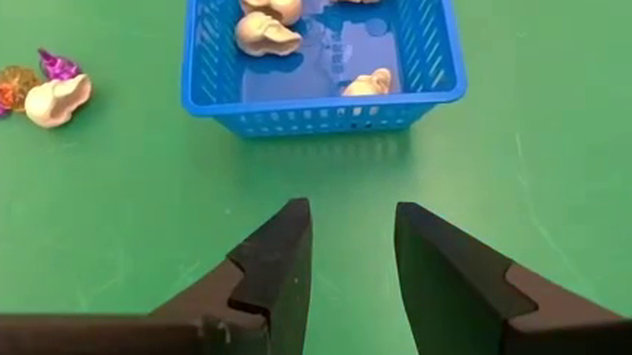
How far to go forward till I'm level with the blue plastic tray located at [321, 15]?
The blue plastic tray located at [321, 15] is 18.2 centimetres ahead.
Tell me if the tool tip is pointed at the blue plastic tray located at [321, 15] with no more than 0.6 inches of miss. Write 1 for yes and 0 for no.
0
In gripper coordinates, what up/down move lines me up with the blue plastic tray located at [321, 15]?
The TCP, moving up or down in the gripper's own frame to center on the blue plastic tray located at [321, 15], needs to go 2.8 centimetres up.
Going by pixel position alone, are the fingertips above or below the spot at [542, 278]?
The fingertips appear above the spot at [542, 278] in the image.
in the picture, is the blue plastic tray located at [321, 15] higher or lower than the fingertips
In the picture, the blue plastic tray located at [321, 15] appears higher than the fingertips.
